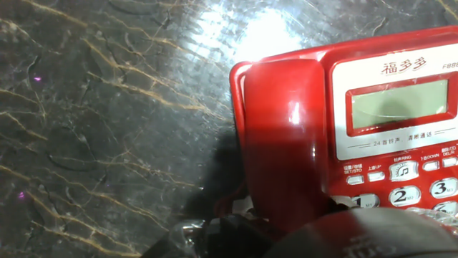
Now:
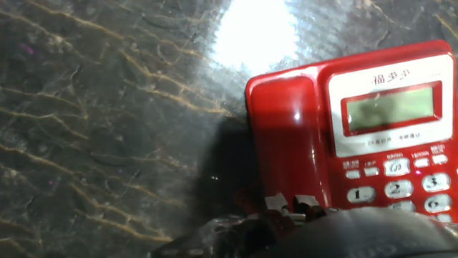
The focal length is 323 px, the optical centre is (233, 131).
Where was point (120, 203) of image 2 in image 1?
[83, 213]
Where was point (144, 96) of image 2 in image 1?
[111, 90]
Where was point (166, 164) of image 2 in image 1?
[136, 168]
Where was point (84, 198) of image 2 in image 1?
[42, 208]
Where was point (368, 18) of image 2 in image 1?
[364, 3]
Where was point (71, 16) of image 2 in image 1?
[28, 1]
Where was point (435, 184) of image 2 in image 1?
[444, 190]
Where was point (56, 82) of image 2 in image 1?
[11, 75]
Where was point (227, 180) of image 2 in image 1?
[206, 187]
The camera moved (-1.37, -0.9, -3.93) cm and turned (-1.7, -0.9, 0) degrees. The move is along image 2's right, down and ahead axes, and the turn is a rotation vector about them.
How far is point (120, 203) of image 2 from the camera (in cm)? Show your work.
In image 1: (83, 213)
Lens distortion: small
With the camera's turn undone = (83, 213) rotated by (1.7, 0.9, 0) degrees = (90, 202)
Shift in x = 90 - 120 = -30 px
Pixels from centre = 90 - 233 = -143 px
Depth = (focal length × move right - pixels from centre × move ahead) / shift = (323 × (-1.37) - (-143) × (-3.93)) / (-30) = (-442.51 - 561.99) / (-30) = -1004.5 / (-30) = 33.5 cm
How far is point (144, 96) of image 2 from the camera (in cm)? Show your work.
In image 1: (111, 90)
Lens distortion: small
With the camera's turn undone = (111, 90) rotated by (1.7, 0.9, 0) degrees = (116, 80)
Shift in x = 116 - 144 = -28 px
Pixels from centre = 116 - 233 = -117 px
Depth = (focal length × move right - pixels from centre × move ahead) / shift = (323 × (-1.37) - (-117) × (-3.93)) / (-28) = (-442.51 - 459.81) / (-28) = -902.32 / (-28) = 32.2 cm
